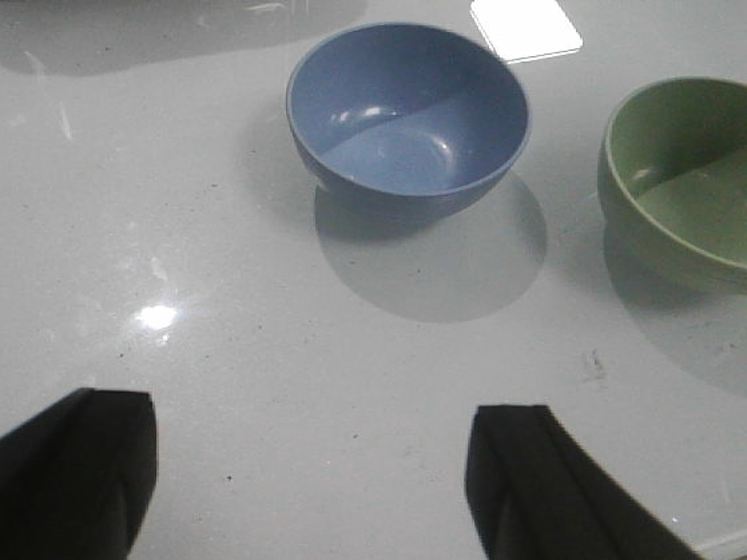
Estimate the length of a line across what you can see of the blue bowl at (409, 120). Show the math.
Real span ≈ 13.1 cm
Opposite edges: (290, 122), (528, 122)
Span in pixels = 528 − 290 = 238 px
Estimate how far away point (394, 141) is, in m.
0.422
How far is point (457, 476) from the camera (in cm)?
31.2
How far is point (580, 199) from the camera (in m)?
0.402
